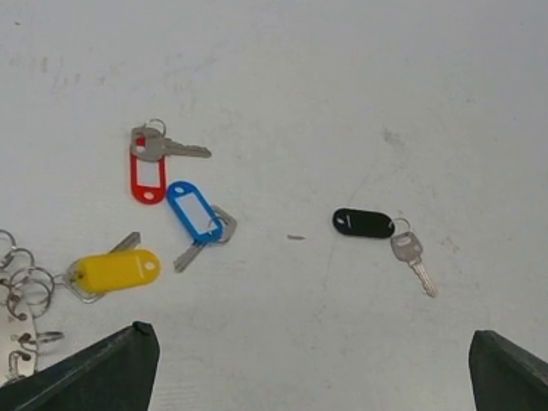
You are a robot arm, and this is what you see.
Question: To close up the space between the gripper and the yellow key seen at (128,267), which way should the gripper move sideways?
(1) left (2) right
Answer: (1)

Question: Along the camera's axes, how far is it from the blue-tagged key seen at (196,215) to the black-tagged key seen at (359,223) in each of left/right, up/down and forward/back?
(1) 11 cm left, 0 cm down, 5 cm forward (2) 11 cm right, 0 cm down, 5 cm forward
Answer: (2)

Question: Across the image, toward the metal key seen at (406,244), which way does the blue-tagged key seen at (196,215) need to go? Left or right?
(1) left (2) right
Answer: (2)

